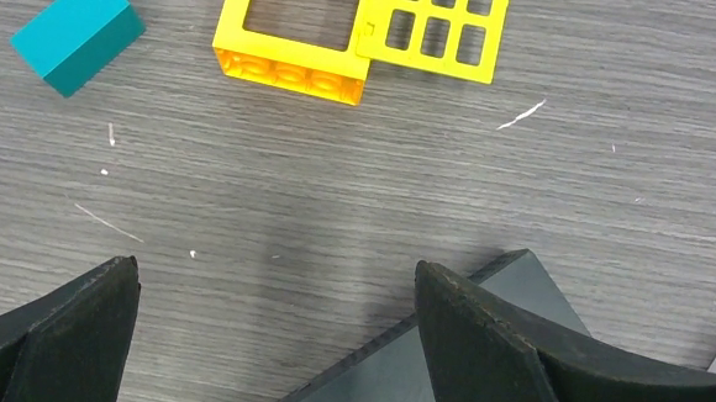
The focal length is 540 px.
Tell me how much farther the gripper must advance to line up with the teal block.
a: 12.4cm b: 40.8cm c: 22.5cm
a

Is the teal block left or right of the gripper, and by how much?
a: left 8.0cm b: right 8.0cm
a

